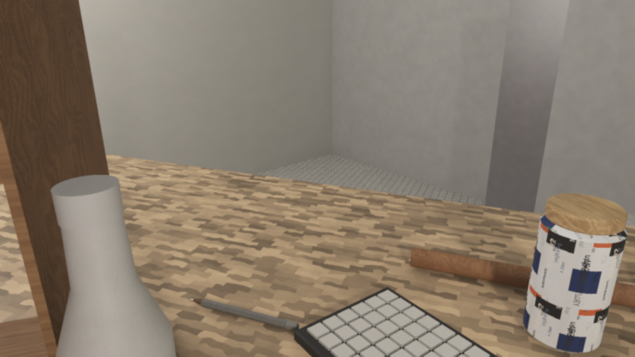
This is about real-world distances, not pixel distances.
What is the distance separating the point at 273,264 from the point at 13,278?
0.327 metres

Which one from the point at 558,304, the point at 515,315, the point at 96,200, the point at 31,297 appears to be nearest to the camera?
the point at 96,200

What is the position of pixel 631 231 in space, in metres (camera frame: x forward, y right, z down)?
(0.676, 0.469, 0.079)

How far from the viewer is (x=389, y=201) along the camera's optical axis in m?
0.793

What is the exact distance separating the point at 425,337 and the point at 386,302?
0.216 ft

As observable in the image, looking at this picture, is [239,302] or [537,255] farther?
[239,302]

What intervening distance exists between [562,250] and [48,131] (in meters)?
0.415

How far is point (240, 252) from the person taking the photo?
62.6 centimetres

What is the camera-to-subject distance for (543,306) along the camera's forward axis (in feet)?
1.417

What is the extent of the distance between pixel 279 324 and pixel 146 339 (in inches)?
9.80

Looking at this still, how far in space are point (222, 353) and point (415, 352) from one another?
0.184 meters

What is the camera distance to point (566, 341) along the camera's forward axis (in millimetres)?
425

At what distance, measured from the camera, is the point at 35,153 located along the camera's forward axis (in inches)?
9.77

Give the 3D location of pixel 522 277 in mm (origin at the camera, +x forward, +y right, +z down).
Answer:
(527, 239, 115)

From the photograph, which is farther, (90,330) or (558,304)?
(558,304)

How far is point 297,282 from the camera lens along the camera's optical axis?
553mm

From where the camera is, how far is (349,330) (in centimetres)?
44.3

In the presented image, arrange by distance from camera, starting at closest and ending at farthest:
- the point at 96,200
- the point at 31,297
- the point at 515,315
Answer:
the point at 96,200
the point at 515,315
the point at 31,297

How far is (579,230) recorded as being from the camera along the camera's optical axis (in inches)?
15.48

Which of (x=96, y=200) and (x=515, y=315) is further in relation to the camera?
(x=515, y=315)

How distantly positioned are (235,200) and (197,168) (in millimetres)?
213

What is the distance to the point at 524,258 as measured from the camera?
605mm

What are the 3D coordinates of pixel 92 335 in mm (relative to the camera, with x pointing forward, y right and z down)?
(224, -111, 78)
